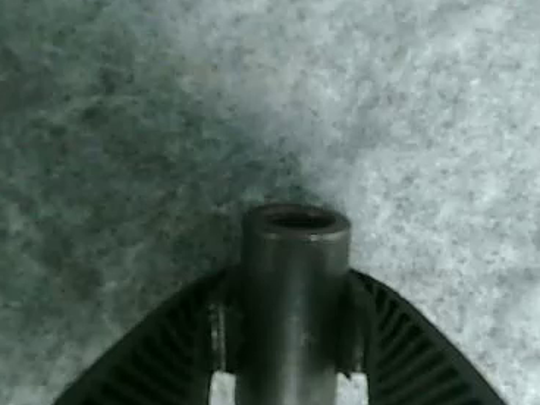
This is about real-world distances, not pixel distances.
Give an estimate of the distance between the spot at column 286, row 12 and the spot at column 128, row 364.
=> about 6.6 centimeters
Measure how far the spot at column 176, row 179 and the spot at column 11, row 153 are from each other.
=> about 2.8 centimeters
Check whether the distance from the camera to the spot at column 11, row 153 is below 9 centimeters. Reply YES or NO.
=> NO
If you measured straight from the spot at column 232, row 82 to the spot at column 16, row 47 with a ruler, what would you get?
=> about 3.7 centimeters
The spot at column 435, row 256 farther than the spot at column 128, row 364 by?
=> about 3.3 centimeters
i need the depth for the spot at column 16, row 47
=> about 11.6 centimeters
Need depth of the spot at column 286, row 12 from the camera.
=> about 12.0 centimeters
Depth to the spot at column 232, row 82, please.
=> about 12.1 centimeters
